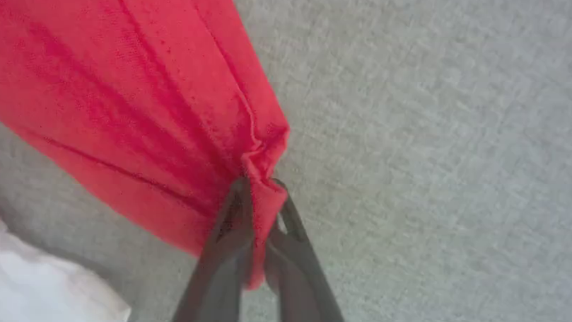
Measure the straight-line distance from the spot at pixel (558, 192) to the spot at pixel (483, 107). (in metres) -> 0.043
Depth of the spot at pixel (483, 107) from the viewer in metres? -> 0.113
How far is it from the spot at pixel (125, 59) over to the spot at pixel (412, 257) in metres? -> 0.107
